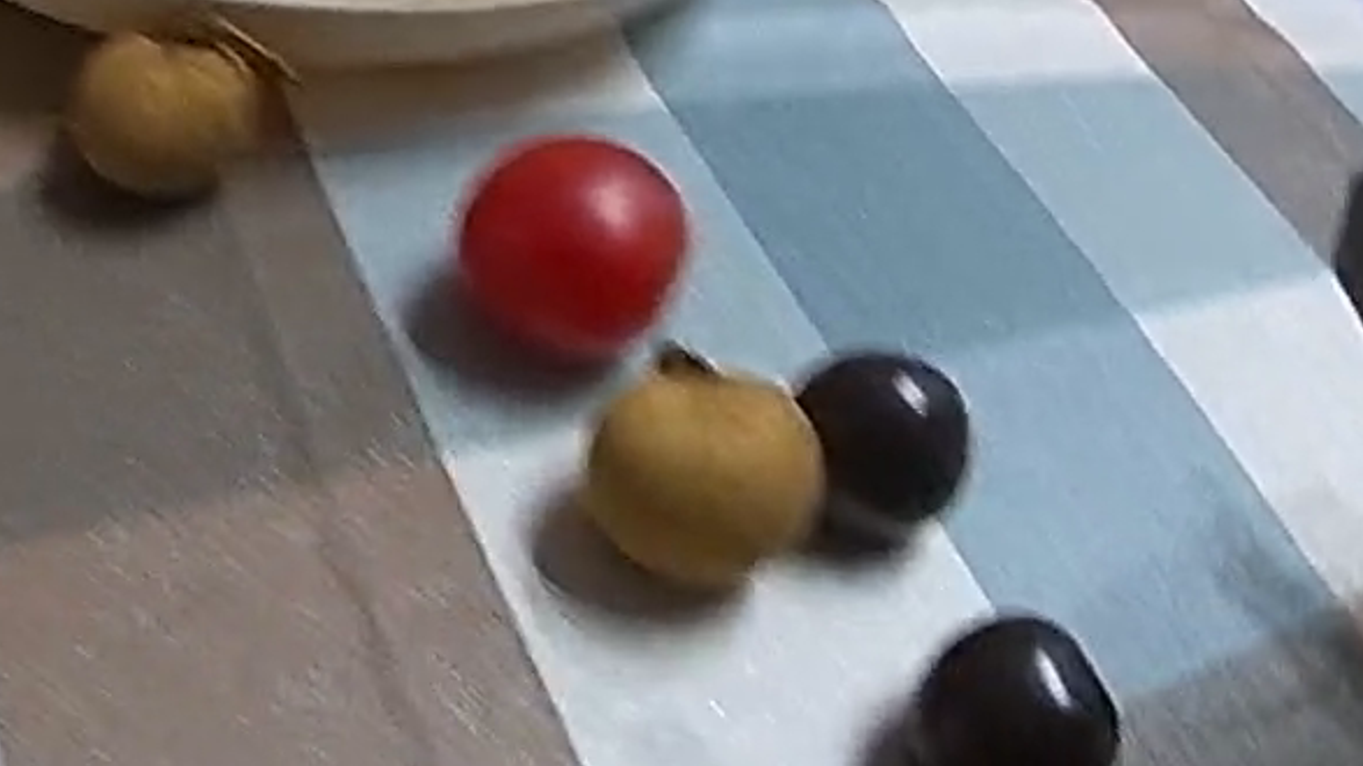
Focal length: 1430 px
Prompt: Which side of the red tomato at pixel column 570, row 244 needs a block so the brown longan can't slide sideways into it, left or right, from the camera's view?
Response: left

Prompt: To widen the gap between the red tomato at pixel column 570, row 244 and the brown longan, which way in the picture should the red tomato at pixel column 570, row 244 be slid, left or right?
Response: right

